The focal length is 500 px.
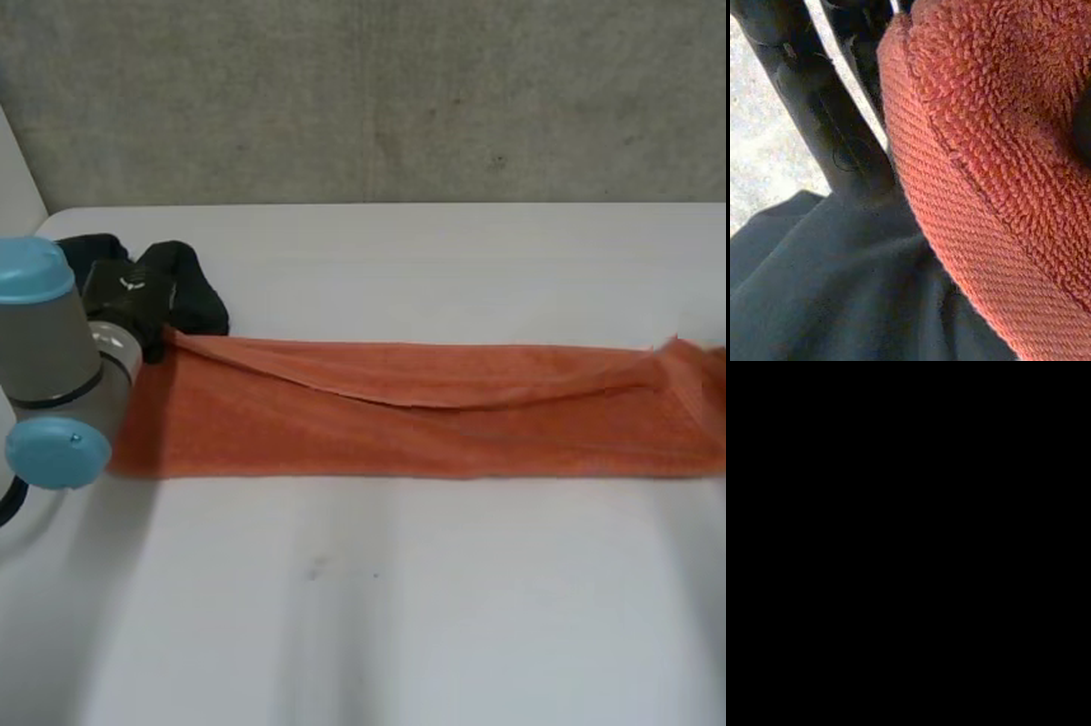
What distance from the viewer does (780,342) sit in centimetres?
16.7

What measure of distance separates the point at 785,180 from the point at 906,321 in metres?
0.398

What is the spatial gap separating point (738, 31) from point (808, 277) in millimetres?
408

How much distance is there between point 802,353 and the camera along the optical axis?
17.0cm

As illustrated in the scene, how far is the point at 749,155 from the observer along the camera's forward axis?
21.85 inches

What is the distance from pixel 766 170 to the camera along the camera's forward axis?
0.561 metres

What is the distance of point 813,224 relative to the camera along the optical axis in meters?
0.191

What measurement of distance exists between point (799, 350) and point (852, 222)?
0.049 meters

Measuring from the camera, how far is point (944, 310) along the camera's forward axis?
0.678ft

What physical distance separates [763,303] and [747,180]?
411 mm

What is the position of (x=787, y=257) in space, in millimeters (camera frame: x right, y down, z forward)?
(-42, 27, 183)

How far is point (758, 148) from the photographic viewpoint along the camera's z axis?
554 mm

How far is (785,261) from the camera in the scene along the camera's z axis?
0.182 meters

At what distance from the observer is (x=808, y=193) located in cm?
32.3

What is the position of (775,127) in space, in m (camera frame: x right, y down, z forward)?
(-0.138, -0.054, 0.549)

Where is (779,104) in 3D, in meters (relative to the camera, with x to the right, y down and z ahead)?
(-0.132, -0.077, 0.543)
